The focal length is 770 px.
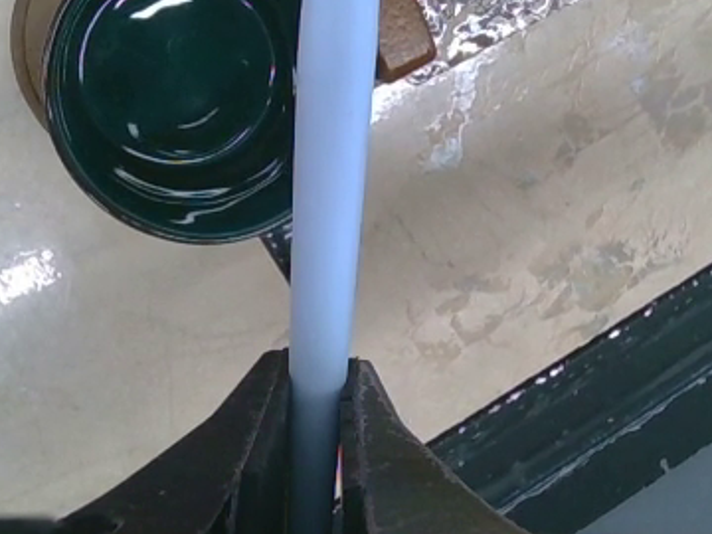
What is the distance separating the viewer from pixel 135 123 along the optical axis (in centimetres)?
27.6

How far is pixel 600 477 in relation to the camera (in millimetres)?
463

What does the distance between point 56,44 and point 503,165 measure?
0.237 metres

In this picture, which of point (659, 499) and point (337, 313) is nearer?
point (337, 313)

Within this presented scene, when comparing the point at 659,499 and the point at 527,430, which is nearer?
the point at 527,430

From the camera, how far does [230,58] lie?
0.280m

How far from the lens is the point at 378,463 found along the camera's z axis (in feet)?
0.288

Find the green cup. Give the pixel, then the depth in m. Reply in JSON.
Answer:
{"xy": [161, 109], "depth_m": 0.279}

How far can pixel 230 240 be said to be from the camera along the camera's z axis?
0.227 m

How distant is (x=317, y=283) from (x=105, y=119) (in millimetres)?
181

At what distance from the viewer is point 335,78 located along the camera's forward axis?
10.3 centimetres

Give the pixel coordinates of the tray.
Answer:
(32, 30)

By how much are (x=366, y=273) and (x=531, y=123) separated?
11.0 centimetres

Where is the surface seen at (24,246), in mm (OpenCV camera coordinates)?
(-138, -9, 320)

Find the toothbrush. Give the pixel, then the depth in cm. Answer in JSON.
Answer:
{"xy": [333, 149], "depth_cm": 10.7}

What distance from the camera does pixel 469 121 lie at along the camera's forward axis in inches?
14.42

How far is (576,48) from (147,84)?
0.211 meters

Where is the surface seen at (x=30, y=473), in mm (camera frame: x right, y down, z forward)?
(-148, 94, 354)

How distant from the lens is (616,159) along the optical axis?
0.401 metres

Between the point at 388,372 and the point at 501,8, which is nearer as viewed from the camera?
the point at 501,8
